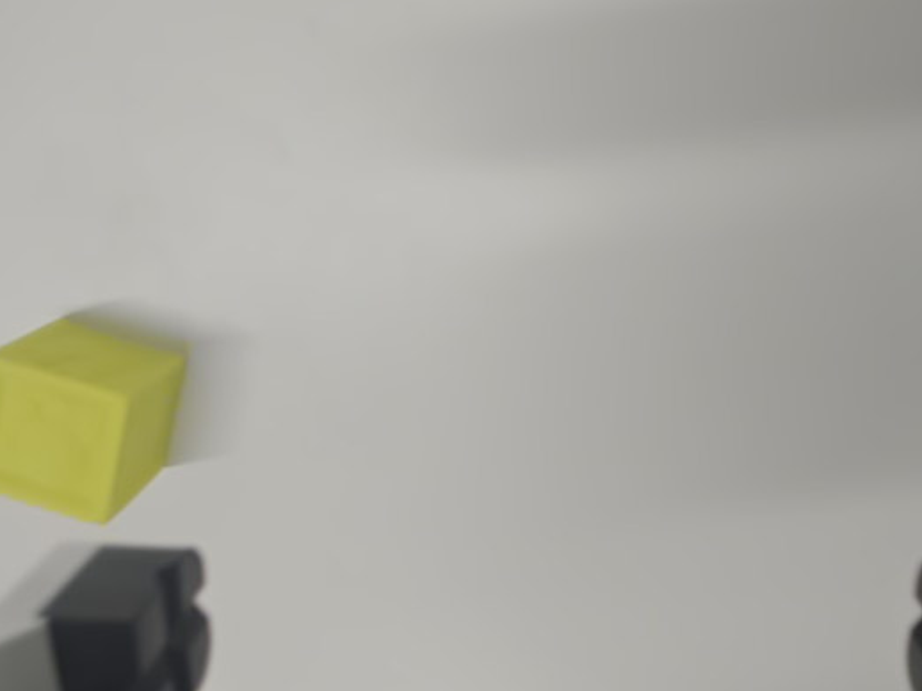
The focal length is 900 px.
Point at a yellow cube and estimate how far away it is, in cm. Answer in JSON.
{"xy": [80, 399], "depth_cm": 32.9}
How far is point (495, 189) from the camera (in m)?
0.35
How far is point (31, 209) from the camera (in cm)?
36.1
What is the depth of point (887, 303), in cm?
35.9
